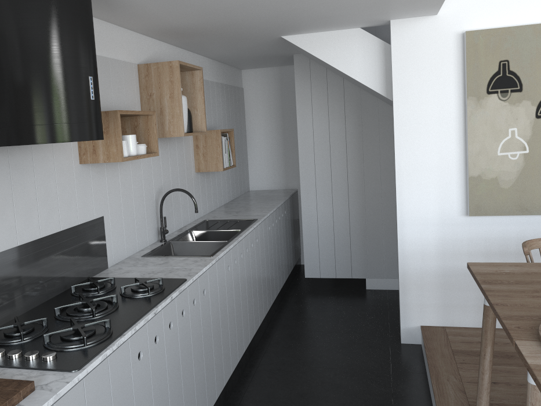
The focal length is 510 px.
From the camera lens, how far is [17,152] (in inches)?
84.2

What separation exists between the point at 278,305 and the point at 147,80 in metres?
2.41

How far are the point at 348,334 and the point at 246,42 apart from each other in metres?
2.40

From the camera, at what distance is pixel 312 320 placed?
171 inches

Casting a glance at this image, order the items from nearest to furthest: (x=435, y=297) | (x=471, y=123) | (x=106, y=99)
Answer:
(x=106, y=99), (x=471, y=123), (x=435, y=297)

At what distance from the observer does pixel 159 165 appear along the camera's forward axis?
3.56 meters

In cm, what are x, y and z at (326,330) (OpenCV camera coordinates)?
(44, 100, 412)

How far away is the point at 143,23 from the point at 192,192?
1542mm

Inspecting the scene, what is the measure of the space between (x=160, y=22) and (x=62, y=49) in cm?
130

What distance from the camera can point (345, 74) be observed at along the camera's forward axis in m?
3.82

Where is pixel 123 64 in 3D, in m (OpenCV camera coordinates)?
(-0.90, -0.85, 3.07)

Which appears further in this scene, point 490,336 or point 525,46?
point 525,46

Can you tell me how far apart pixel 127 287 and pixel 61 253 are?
368 mm

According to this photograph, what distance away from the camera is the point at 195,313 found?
2611 millimetres

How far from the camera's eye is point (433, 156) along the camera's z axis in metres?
3.57

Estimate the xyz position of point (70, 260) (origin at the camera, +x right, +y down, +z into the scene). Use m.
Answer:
(-0.99, 0.28, 2.51)

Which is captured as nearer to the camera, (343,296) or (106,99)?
(106,99)

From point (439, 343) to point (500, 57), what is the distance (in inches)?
74.5

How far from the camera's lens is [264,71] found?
577 cm

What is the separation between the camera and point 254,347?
12.5ft

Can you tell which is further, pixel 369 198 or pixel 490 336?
pixel 369 198

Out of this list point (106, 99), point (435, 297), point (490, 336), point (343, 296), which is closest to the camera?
point (490, 336)

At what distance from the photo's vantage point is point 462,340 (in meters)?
3.50
